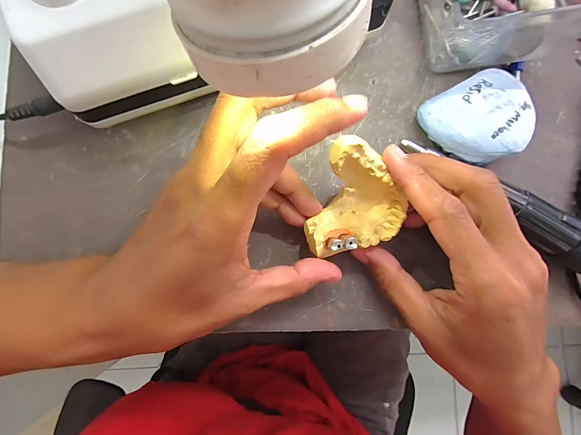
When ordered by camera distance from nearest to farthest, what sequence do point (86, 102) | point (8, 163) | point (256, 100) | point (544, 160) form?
point (256, 100) → point (86, 102) → point (8, 163) → point (544, 160)

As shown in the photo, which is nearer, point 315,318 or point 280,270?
point 280,270

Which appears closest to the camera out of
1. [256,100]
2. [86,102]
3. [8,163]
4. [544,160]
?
[256,100]

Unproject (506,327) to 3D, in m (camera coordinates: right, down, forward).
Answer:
(0.102, 0.052, 0.141)

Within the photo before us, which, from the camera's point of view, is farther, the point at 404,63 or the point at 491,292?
the point at 404,63

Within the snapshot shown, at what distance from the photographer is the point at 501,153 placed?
0.188 m

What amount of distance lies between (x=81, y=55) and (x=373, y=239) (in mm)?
177

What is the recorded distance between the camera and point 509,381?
16.0 cm

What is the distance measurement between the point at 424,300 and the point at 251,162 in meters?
0.131

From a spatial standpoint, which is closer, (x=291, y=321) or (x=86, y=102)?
(x=86, y=102)

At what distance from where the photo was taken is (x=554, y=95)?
0.727 feet

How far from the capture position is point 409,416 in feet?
1.886

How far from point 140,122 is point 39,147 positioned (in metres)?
0.065

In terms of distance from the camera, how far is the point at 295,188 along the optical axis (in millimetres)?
173

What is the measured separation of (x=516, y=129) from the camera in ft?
0.606

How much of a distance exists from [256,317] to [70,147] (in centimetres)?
16.5

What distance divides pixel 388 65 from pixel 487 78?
0.210ft

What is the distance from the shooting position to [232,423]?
0.268 metres

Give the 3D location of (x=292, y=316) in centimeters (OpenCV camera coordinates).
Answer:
(0.1, 6.6, 19.8)

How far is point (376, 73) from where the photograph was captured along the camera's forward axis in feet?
0.699

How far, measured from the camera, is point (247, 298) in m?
0.153

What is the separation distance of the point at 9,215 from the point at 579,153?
0.396 meters

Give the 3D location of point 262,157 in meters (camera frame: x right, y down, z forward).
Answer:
(-0.010, -0.022, 0.108)
